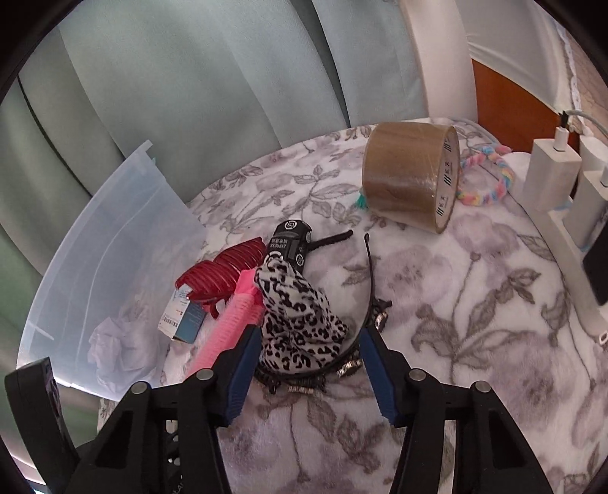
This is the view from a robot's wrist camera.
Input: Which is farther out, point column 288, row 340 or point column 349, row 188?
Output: Point column 349, row 188 sits farther back.
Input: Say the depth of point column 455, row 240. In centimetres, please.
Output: It's roughly 15.8 cm from the lens.
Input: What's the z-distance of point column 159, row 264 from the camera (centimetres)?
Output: The depth is 23.5 cm.
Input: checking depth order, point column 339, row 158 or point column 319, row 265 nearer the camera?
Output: Point column 319, row 265, it seems.
